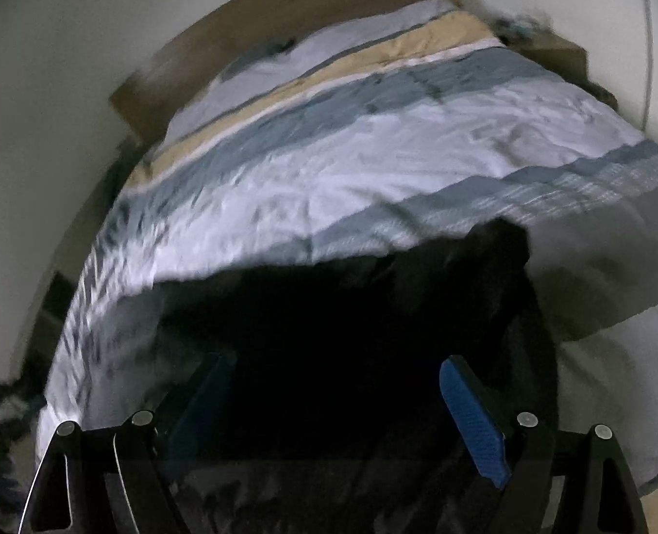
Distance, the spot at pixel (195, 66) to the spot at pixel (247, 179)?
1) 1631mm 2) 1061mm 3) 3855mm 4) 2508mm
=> 2)
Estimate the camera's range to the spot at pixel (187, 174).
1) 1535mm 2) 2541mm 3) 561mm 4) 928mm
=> 4)
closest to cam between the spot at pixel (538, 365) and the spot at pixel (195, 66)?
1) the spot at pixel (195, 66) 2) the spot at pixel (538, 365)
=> 2)
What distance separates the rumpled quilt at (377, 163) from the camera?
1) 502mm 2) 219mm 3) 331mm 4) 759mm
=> 1)
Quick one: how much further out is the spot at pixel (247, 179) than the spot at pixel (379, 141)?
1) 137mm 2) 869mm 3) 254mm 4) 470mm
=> 1)
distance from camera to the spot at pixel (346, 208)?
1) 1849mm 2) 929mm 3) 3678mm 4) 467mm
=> 4)
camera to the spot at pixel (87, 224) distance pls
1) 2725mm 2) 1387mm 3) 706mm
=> 2)
